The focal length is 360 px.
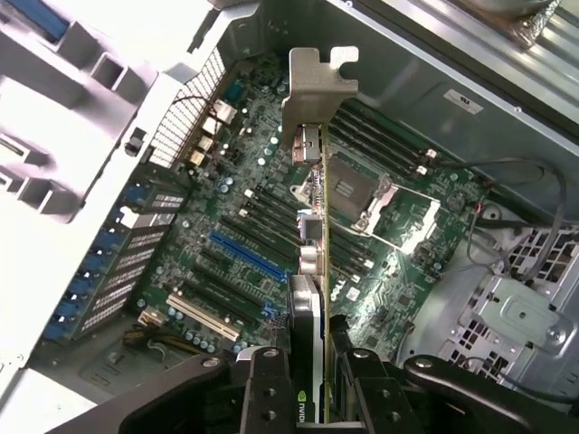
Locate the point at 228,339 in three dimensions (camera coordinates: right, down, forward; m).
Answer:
(-0.066, 0.129, 0.388)

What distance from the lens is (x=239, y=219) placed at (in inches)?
15.27

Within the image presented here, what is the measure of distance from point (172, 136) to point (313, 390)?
25.1 cm

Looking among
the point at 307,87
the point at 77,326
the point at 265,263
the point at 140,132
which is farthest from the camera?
the point at 265,263

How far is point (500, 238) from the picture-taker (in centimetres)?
41.4

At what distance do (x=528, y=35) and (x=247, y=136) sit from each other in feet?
1.156

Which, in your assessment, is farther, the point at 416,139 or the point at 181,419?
the point at 416,139

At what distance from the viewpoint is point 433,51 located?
24.3 centimetres

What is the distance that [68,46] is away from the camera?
0.366 metres

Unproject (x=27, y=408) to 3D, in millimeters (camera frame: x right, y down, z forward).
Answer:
(-182, 130, 246)

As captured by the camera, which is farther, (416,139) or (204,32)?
(416,139)

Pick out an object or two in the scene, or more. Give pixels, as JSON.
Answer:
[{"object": "gpu", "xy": [314, 193]}]

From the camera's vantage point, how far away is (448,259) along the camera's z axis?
39.5cm

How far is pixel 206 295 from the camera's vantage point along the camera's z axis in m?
0.383

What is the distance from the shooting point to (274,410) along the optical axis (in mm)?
76

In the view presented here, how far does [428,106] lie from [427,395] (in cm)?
28.9

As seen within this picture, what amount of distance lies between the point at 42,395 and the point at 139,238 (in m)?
0.132

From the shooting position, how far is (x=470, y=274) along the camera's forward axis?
41.1cm
